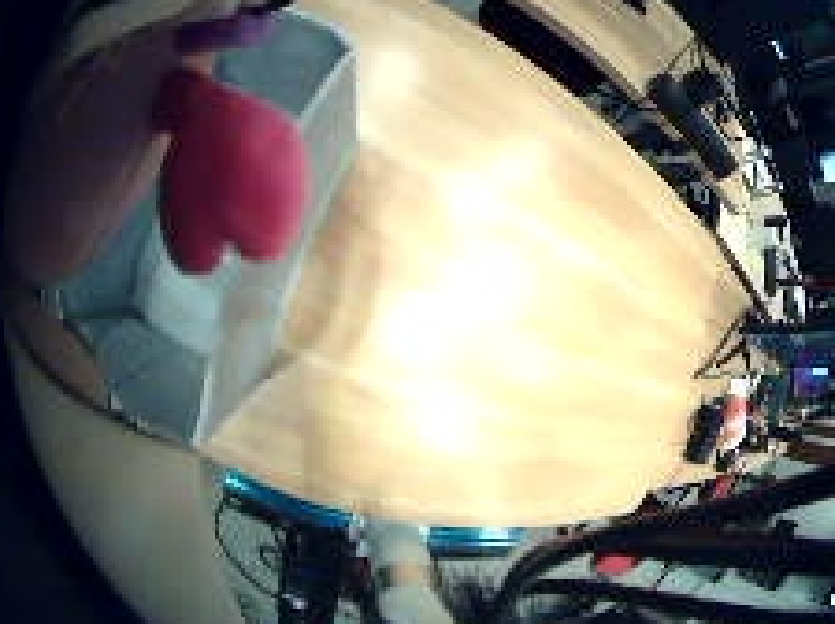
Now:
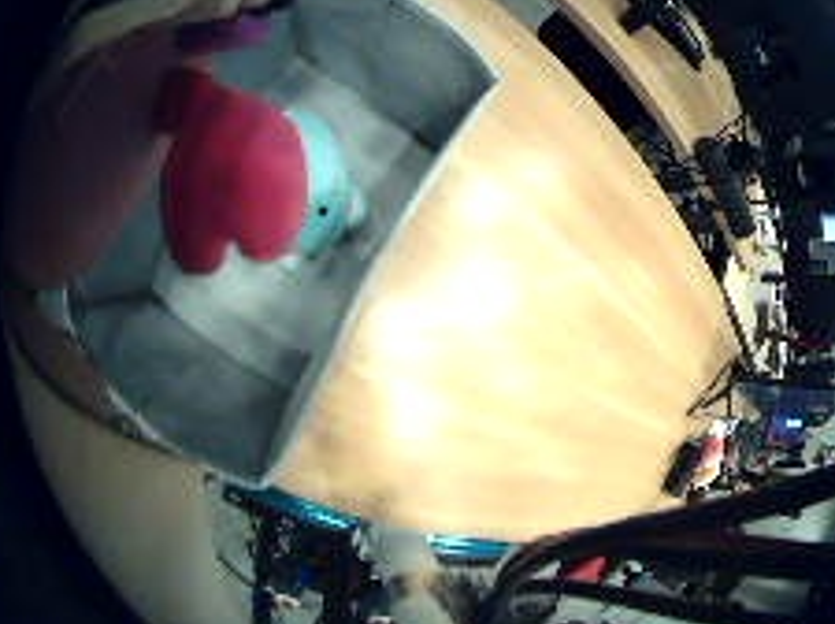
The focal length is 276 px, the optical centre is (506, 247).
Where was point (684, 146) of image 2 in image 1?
[634, 87]
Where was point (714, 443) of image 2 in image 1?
[735, 404]
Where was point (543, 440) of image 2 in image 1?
[523, 419]
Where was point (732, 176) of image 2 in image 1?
[696, 110]
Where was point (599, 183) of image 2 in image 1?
[539, 139]
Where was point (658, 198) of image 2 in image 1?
[617, 147]
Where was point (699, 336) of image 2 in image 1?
[696, 289]
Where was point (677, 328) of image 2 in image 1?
[666, 283]
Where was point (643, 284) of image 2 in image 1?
[613, 238]
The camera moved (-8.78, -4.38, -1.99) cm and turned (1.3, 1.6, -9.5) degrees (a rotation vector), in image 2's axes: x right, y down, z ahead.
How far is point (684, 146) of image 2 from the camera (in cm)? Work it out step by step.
In image 1: (634, 87)
Lens distortion: too large to triangulate
Depth by eye ~ 49.1 cm
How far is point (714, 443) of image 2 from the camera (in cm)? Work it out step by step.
In image 1: (735, 404)
Lens distortion: too large to triangulate
Depth by eye ~ 69.9 cm
